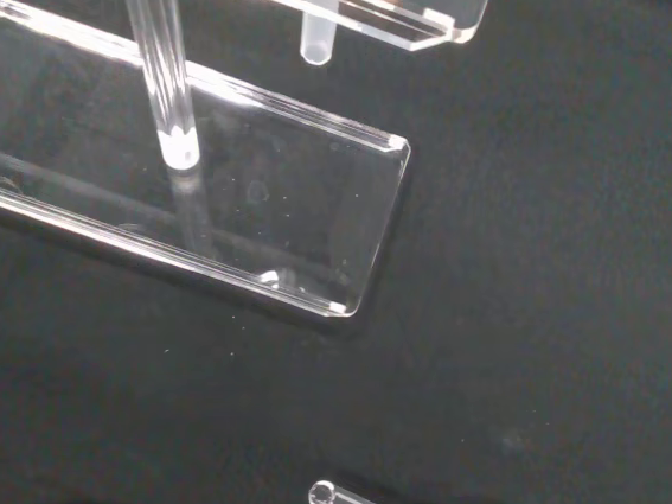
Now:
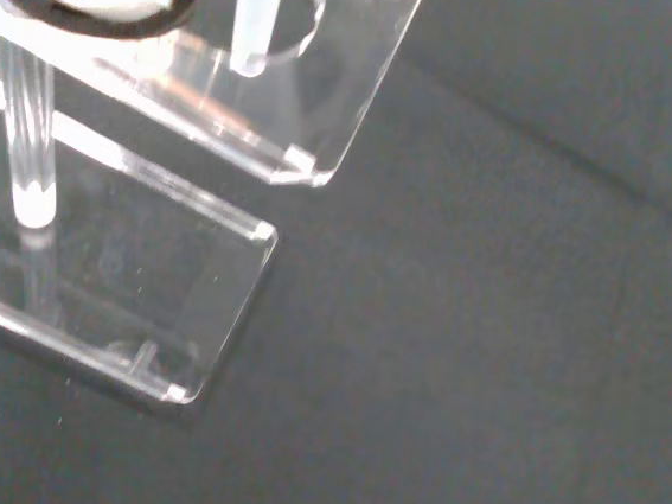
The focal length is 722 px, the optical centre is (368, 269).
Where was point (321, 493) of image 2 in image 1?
[488, 397]
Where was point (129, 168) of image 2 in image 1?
[258, 103]
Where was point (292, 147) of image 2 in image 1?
[427, 11]
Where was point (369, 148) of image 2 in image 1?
[493, 46]
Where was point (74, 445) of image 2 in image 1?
[248, 367]
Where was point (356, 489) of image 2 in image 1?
[523, 391]
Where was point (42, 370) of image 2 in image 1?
[210, 302]
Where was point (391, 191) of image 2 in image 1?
[523, 87]
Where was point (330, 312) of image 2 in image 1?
[473, 219]
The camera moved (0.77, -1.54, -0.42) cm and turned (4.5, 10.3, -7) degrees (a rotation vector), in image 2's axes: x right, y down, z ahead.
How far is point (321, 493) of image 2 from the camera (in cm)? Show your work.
In image 1: (488, 397)
Lens distortion: small
Corrected for the turn = (488, 397) rotated by (-4.5, -10.3, 7) degrees = (338, 461)
Disparity in y = 461 - 493 = -32 px
Pixels from centre = 461 - 269 = 192 px
Depth = (focal length * move down - pixels from centre * move ahead) / disparity = (722 * (-1.54) - 192 * (-0.42)) / (-32) = (-1111.88 - (-80.64)) / (-32) = -1031.24 / (-32) = 32.2 cm
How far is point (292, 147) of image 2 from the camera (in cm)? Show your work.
In image 1: (427, 11)
Lens distortion: small
Corrected for the turn = (427, 11) rotated by (-4.5, -10.3, 7) degrees = (324, 75)
Disparity in y = 75 - 147 = -72 px
Pixels from centre = 75 - 269 = -194 px
Depth = (focal length * move down - pixels from centre * move ahead) / disparity = (722 * (-1.54) - (-194) * (-0.42)) / (-72) = (-1111.88 - 81.48) / (-72) = -1193.36 / (-72) = 16.6 cm
